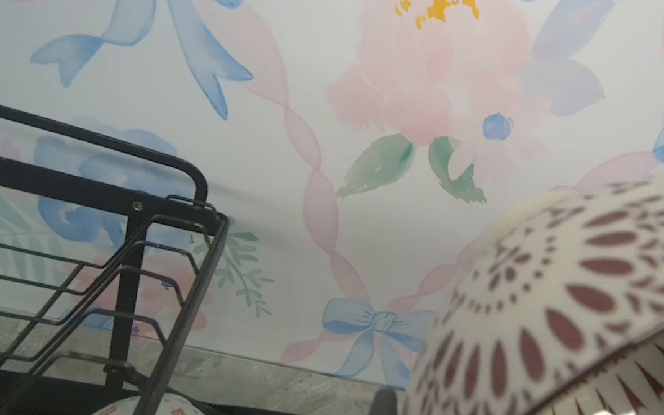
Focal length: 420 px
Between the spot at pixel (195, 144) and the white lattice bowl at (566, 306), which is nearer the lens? That would be the white lattice bowl at (566, 306).
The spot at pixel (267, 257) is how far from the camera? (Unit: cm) Depth: 47.4 centimetres.
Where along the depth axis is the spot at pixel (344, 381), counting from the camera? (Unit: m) I'd say 0.521 metres.
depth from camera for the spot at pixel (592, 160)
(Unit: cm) Somewhere near 39.3 centimetres.
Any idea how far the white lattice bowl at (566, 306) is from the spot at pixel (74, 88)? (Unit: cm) About 44.2 centimetres.
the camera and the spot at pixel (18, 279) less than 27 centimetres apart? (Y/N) N.
